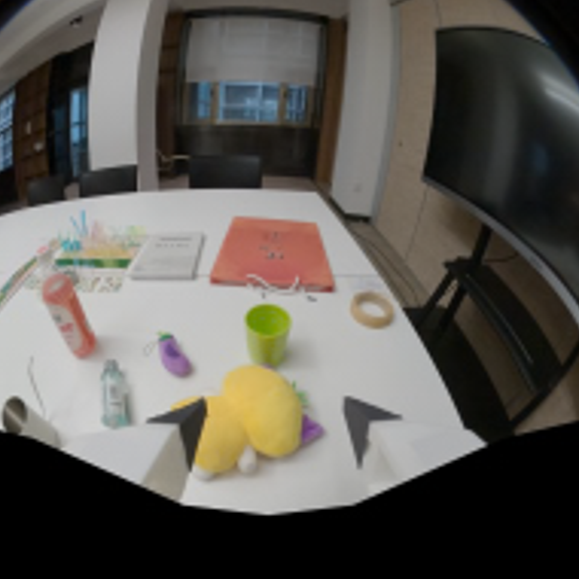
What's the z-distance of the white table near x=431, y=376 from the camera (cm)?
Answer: 45.1
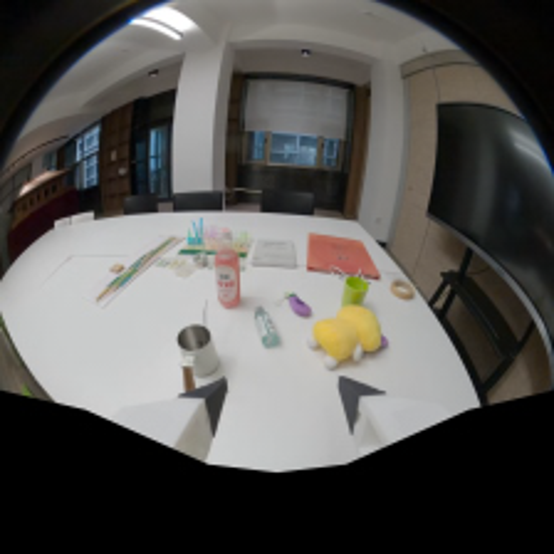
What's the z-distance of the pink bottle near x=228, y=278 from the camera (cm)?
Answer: 54.5
